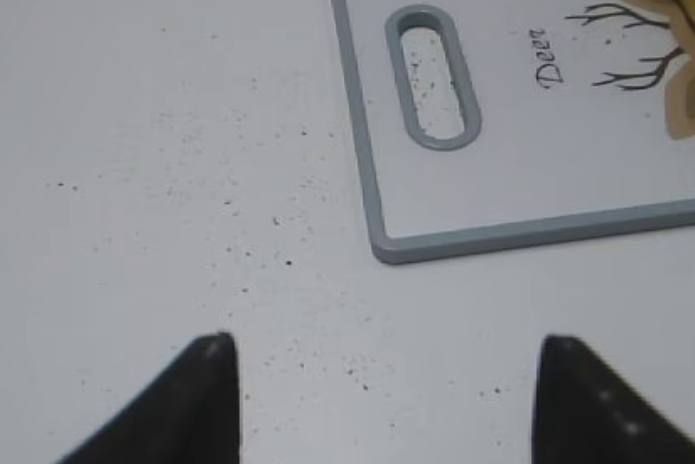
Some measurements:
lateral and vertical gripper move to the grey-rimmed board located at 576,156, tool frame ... right: 98mm, down: 63mm
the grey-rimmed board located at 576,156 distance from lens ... 416mm
